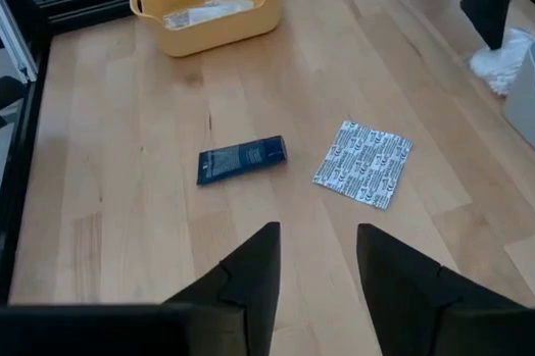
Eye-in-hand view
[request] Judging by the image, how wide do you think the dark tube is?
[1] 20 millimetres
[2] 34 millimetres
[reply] [2]
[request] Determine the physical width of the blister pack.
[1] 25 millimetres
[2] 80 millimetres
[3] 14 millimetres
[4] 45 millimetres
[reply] [2]
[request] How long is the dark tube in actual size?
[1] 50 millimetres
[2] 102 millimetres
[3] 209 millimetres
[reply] [2]
